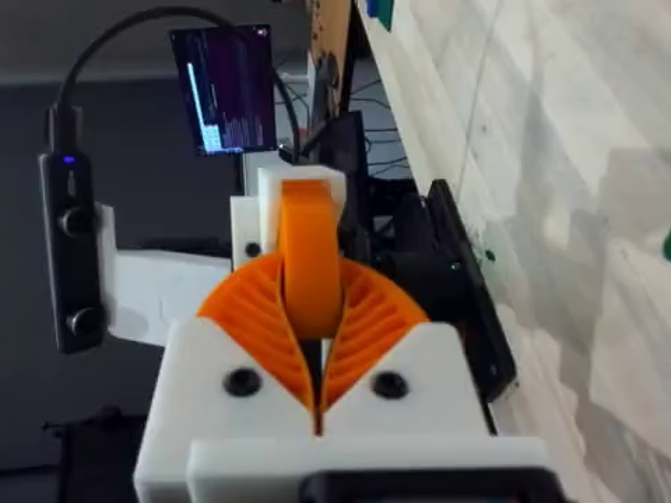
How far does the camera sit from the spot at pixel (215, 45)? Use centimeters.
Somewhere near 203.7 centimeters.
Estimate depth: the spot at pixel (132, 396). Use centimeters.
Depth: 227.2 centimeters.
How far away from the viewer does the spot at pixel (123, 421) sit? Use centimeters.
The camera is 187.4 centimeters from the spot at pixel (123, 421).
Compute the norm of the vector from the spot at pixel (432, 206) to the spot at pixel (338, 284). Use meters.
About 0.351 meters, straight-line.
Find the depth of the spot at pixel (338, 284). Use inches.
About 6.8 inches.
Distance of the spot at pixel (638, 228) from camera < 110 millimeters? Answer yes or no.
No.
